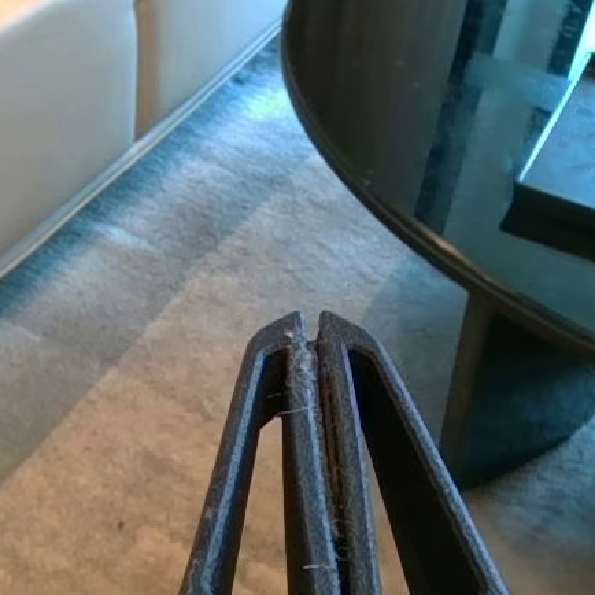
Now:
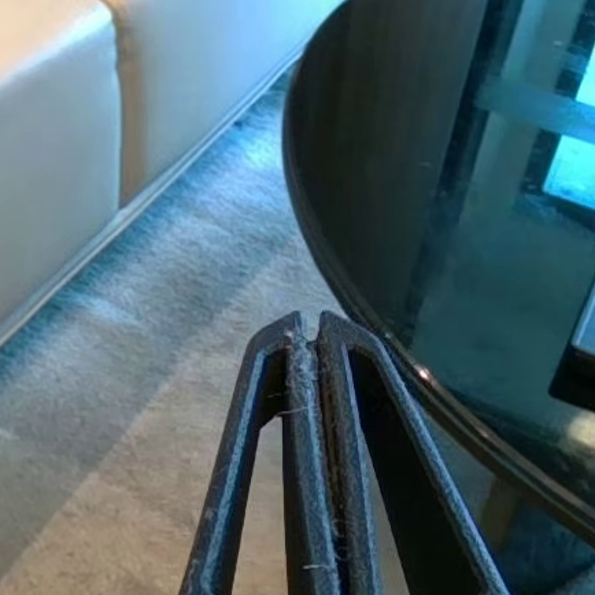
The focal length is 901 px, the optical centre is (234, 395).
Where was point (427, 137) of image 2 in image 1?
[405, 44]
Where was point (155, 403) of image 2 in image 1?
[168, 312]
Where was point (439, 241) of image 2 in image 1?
[413, 118]
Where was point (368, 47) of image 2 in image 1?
out of view
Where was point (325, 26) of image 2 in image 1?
out of view
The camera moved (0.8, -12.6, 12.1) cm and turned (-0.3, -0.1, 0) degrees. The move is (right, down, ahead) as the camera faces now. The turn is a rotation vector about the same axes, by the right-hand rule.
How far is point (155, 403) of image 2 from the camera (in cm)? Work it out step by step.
In image 1: (168, 312)
Lens distortion: small
Without the rotation = (168, 312) rotated by (0.3, 0.1, 0) degrees = (170, 307)
Disparity in y = 307 − 403 = -96 px
Pixels from centre = 307 − 395 = -88 px
Depth = (focal length × move down − pixels from centre × move ahead) / disparity = (901 × (-12.6) − (-88) × 12.1) / (-96) = (-11352.6 − (-1064.8)) / (-96) = -10287.8 / (-96) = 107.2 cm
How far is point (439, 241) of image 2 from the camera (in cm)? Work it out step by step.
In image 1: (413, 118)
Lens distortion: small
Without the rotation = (413, 118) rotated by (0.3, 0.1, 0) degrees = (415, 113)
Disparity in y = 113 − 241 = -128 px
Pixels from centre = 113 − 395 = -282 px
Depth = (focal length × move down − pixels from centre × move ahead) / disparity = (901 × (-12.6) − (-282) × 12.1) / (-128) = (-11352.6 − (-3412.2)) / (-128) = -7940.4 / (-128) = 62.0 cm
